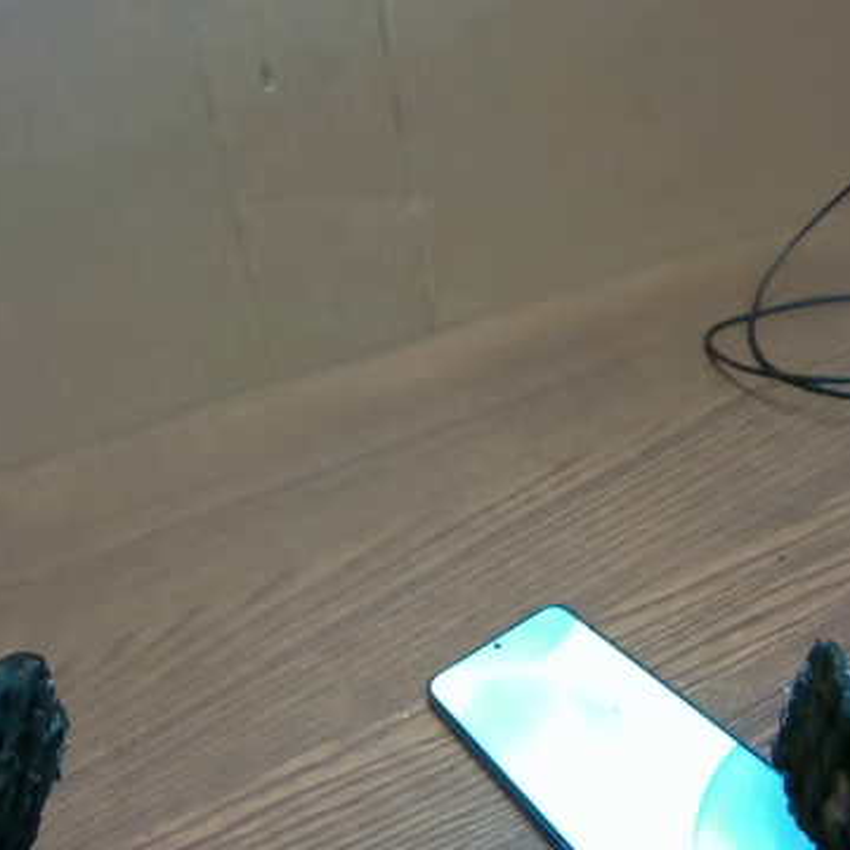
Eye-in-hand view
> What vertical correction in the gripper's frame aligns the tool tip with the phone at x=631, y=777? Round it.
15cm down
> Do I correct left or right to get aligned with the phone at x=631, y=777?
Right
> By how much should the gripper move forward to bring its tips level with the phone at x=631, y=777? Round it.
11cm
